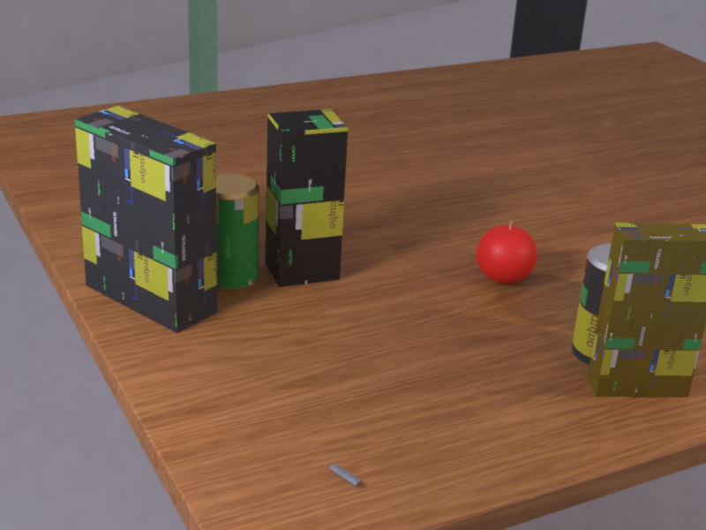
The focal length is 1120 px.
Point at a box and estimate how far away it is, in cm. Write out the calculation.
Position in the image: (304, 196)
Edges: (304, 283), (307, 110)
Size in pixels = √((307 - 304)² + (283 - 110)²) = 173 px
Real size ≈ 20.1 cm
Depth = focal length · real size / size in pixels = 1120 · 20.1 / 173 = 130.1 cm
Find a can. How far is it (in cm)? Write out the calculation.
Position in the image: (236, 231)
Edges: (237, 174), (237, 290)
Size in pixels = 290 - 174 = 116 px
Real size ≈ 13.2 cm
Depth = focal length · real size / size in pixels = 1120 · 13.2 / 116 = 127.4 cm
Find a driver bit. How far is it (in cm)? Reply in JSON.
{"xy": [345, 475], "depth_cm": 99.4}
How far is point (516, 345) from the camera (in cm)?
121.5
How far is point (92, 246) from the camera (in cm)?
124.5
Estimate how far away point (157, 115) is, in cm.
177.2
